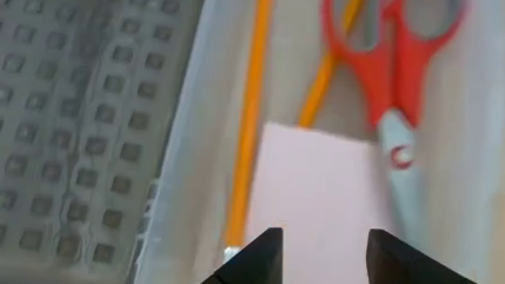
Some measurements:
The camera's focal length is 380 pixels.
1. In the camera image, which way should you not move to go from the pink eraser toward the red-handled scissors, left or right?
left
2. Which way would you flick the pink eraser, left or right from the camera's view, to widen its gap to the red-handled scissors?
left
